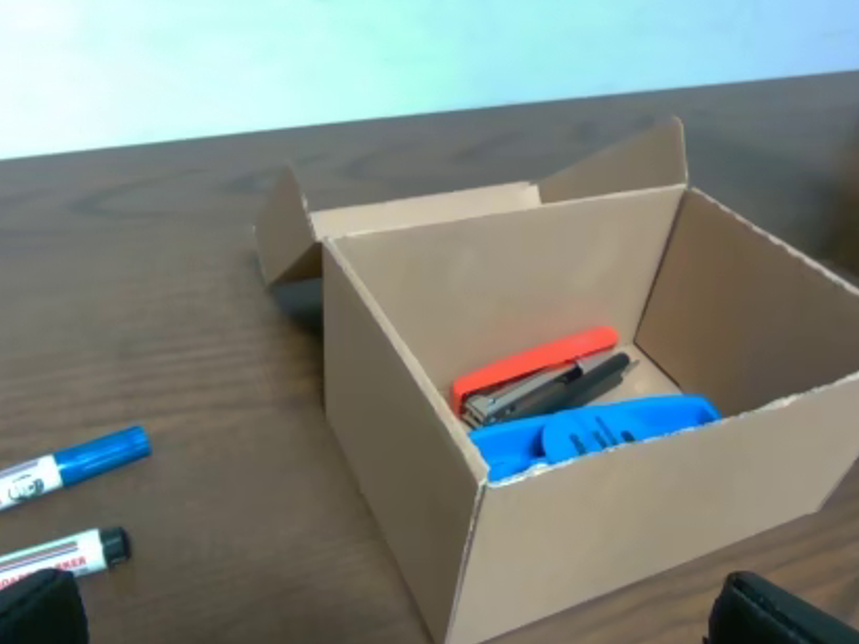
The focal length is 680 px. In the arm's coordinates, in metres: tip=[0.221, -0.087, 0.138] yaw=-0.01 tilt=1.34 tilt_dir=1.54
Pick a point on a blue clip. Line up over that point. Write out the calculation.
Blue clip: pixel (579, 431)
Spot straight below the gripper: below the picture
Error right in the picture ≈ 0.089 m
Error up in the picture ≈ 0.159 m
Picture right, in the arm's axes = (cos(yaw), sin(yaw)) = (cos(-0.01), sin(-0.01)) = (1.000, -0.010)
Picture up, in the arm's axes = (-sin(yaw), cos(yaw)) = (0.010, 1.000)
Move = error right · picture right + error up · picture up = 0.089 · (1.000, -0.010) + 0.159 · (0.010, 1.000) = (0.091, 0.158) m
New position = tip + move = (0.221, -0.087) + (0.091, 0.158) = (0.312, 0.071) m
Distance to move = √(0.091² + 0.158²) = 0.182 m
Lined up before the move (within 0.02 m)? 0.182 ≥ 0.02, so no
